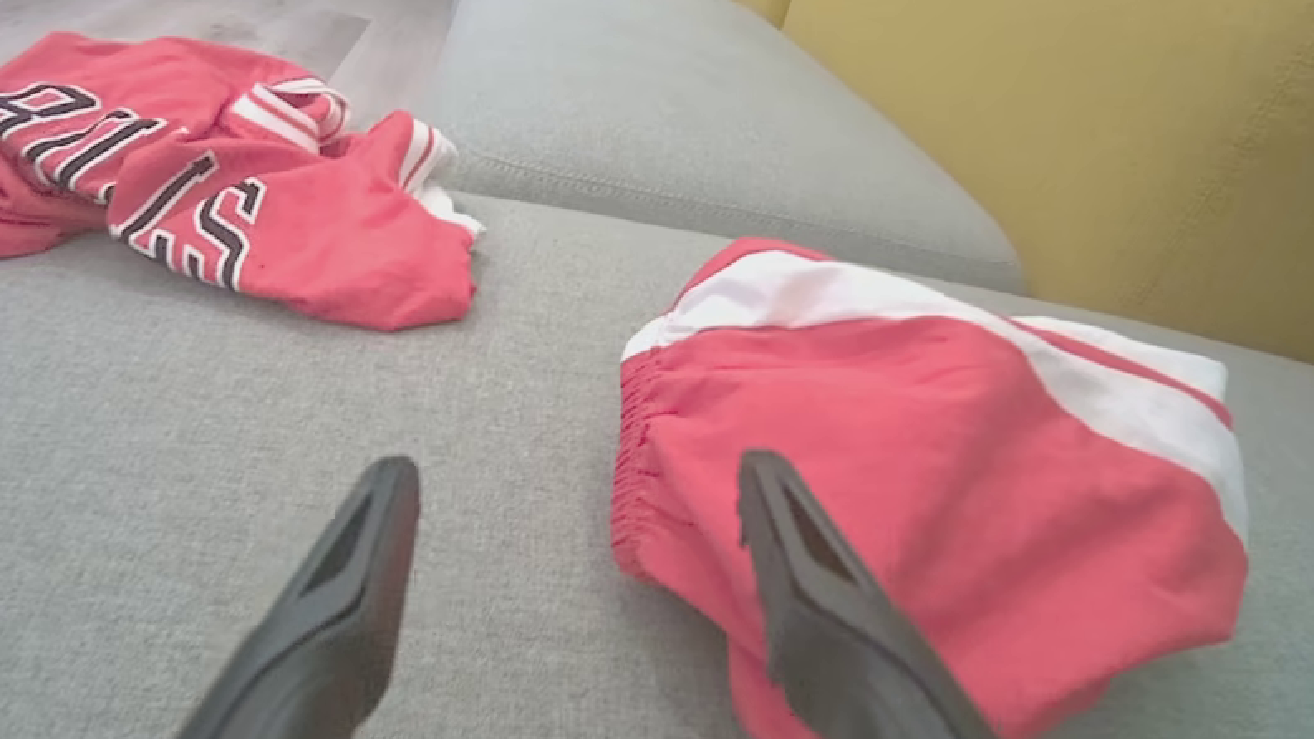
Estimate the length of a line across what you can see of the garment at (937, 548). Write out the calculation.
Physical span ≈ 16.9 cm
Edges: (619, 464), (1232, 627)
Span in the image = √((1232 - 619)² + (627 - 464)²) = 634 px
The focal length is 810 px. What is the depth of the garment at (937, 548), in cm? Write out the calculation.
Distance = focal length × physical span / span in the image = 810 × 16.9 / 634 = 21.6 cm
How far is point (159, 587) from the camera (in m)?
0.207
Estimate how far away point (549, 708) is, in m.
0.203
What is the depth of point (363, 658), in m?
0.080
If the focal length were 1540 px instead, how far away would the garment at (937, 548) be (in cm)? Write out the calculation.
Distance = focal length × physical span / span in the image = 1540 × 16.9 / 634 = 41.1 cm
